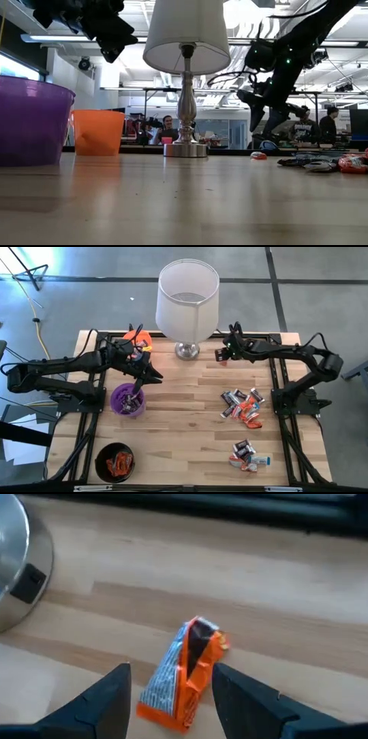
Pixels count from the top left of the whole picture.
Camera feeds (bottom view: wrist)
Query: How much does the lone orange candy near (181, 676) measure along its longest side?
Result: That's around 3.2 inches.
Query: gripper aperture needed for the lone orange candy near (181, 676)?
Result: I'd put it at 1.4 inches.
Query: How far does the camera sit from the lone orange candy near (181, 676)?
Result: Depth: 6.4 inches.
